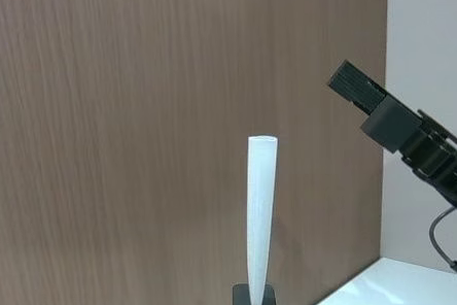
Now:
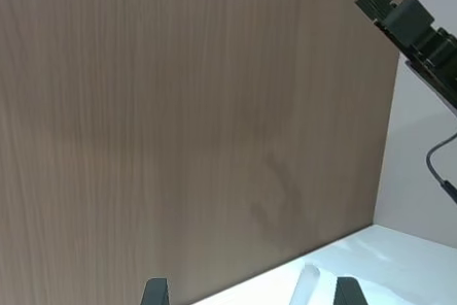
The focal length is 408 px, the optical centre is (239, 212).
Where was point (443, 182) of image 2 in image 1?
[452, 263]
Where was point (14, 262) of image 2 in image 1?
out of view
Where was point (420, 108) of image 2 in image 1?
hidden
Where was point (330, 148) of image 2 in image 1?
[326, 194]
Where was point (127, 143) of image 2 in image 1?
[100, 239]
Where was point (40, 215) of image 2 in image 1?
out of view
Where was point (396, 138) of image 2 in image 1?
[395, 169]
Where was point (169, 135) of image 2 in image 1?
[147, 220]
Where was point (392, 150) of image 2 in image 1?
[392, 182]
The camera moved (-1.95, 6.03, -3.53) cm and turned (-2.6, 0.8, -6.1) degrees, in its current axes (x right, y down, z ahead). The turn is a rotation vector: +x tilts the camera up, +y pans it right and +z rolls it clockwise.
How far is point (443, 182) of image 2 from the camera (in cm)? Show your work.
In image 1: (452, 263)
Lens distortion: small
Without the rotation = (452, 263) rotated by (2.6, -0.8, 6.1) degrees = (438, 266)
Parallax in y = 266 - 182 = 84 px
Pixels from centre = 266 - 212 = 54 px
Depth = (focal length × move down - pixels from centre × move ahead) / parallax = (408 × 6.03 - 54 × (-3.53)) / 84 = (2460.24 - (-190.62)) / 84 = 2650.86 / 84 = 31.6 cm
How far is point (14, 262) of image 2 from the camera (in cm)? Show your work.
In image 1: out of view, so can't triangulate
Depth by eye ≈ 34.8 cm
